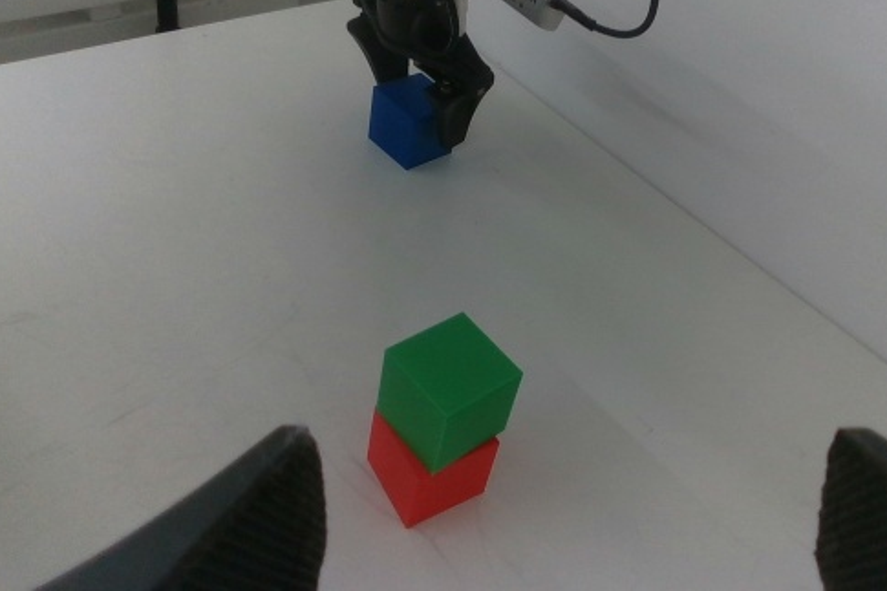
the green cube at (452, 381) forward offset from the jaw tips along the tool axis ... 10 inches
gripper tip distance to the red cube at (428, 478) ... 13 inches
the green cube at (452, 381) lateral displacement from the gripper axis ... left: 2 inches
